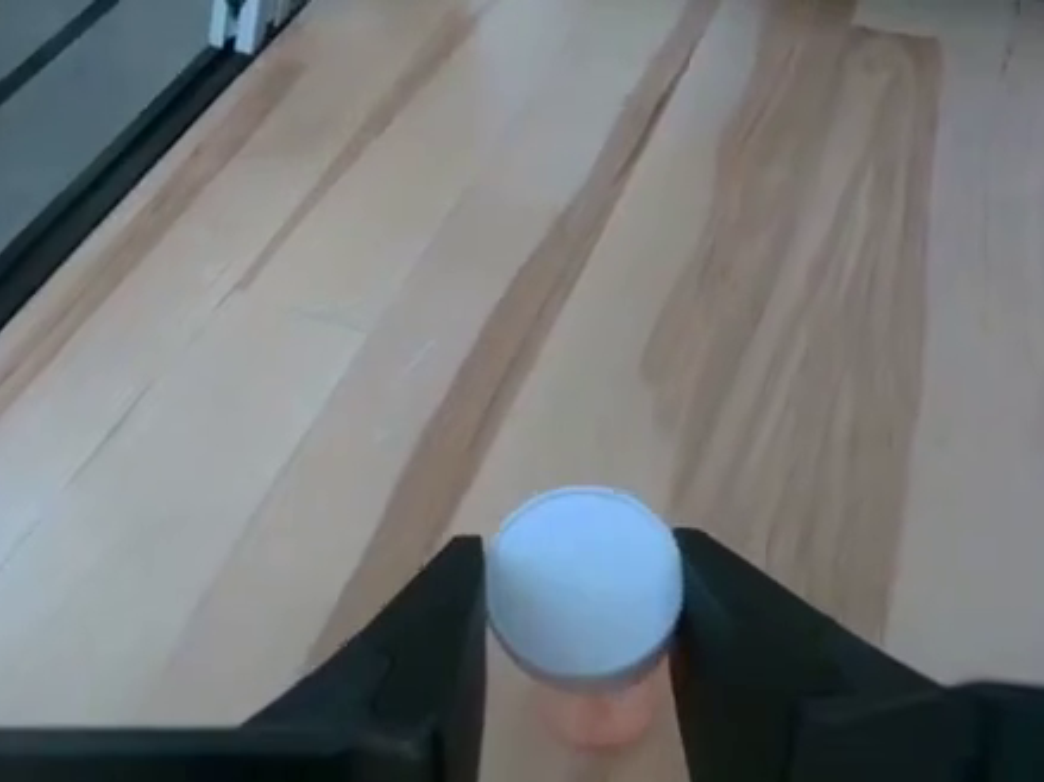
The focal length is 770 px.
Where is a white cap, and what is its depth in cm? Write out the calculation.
Position in the image: (586, 562)
Edge pixels: (583, 488), (583, 680)
Span in pixels = 680 - 488 = 192 px
True span ~ 2.5 cm
Depth = focal length * true span / span in pixels = 770 * 2.5 / 192 = 10.0 cm
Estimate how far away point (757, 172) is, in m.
0.220
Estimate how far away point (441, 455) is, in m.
0.180
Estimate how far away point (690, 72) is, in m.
0.246
